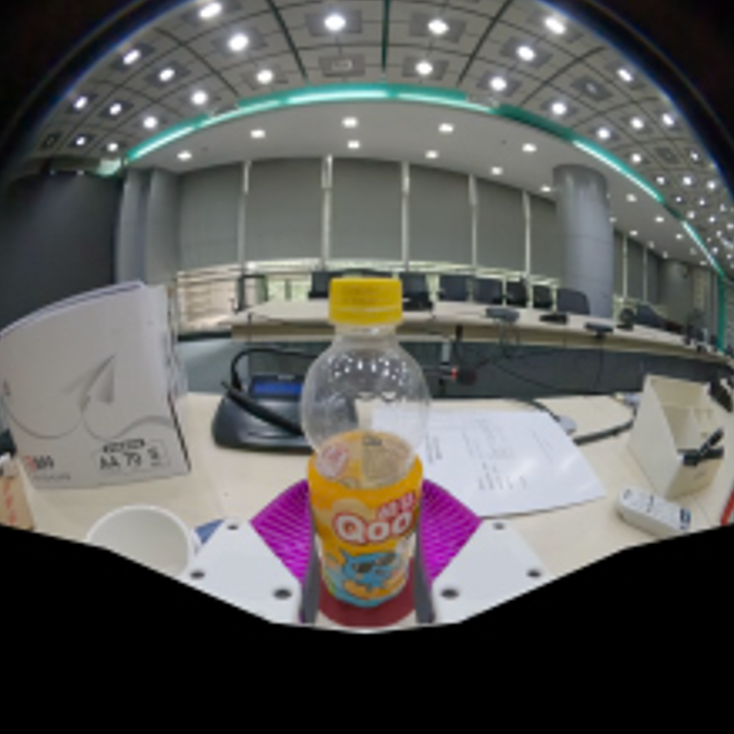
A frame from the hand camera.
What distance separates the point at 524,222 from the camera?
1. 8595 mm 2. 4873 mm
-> 2. 4873 mm
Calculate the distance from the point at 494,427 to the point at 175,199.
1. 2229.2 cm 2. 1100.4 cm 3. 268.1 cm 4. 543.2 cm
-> 4. 543.2 cm
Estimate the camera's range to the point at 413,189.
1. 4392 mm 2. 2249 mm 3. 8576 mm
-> 1. 4392 mm
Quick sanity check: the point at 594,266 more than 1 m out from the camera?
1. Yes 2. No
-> 1. Yes
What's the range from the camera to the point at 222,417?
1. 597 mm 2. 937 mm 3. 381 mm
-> 3. 381 mm
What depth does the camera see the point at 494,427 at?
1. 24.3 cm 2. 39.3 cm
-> 2. 39.3 cm
